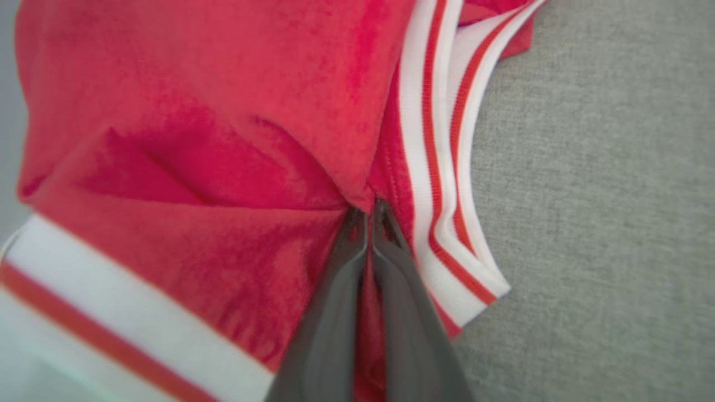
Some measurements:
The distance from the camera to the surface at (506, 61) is 0.099m.
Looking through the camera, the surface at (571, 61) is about 0.095m away.
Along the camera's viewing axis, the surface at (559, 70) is 0.095m out.
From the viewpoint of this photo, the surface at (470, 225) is 0.086m away.
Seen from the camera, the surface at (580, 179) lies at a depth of 0.083m.
